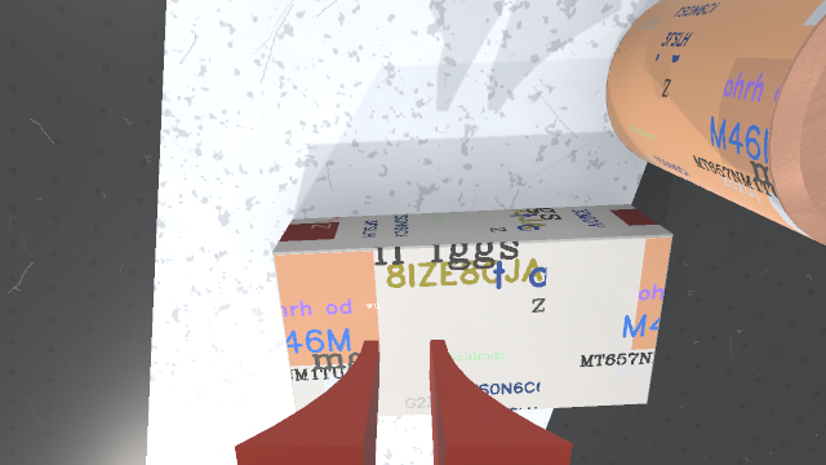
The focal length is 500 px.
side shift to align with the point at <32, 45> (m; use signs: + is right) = -0.152
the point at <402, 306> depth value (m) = 0.206
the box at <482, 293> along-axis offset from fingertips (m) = 0.045
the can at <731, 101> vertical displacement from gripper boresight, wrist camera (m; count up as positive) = 0.081
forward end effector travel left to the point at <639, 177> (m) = 0.088
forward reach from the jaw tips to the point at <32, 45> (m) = 0.088
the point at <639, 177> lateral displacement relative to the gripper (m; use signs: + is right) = 0.109
